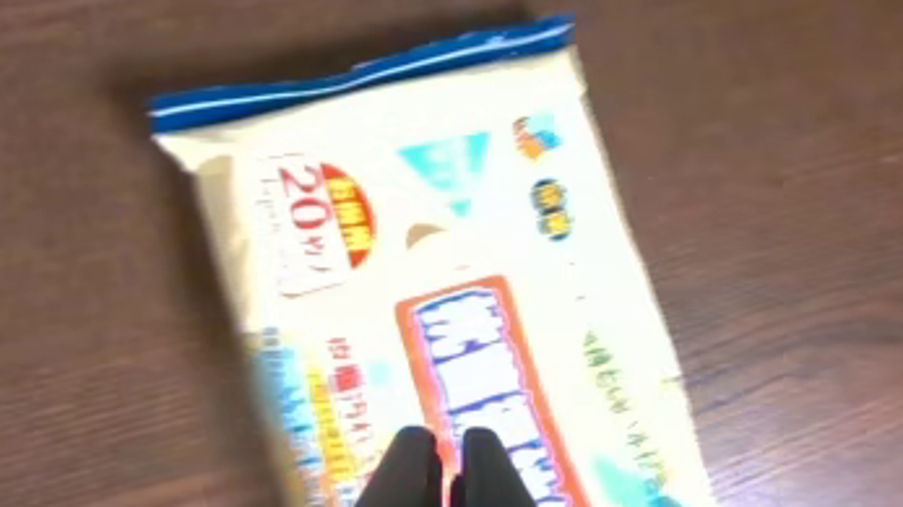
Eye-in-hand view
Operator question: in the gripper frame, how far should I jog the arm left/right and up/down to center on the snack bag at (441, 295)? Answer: Move the gripper 0.1 inches to the left and 2.6 inches down.
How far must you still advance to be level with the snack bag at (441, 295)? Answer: 5.3 inches in the pointing direction.
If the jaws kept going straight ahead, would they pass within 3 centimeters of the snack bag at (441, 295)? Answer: No
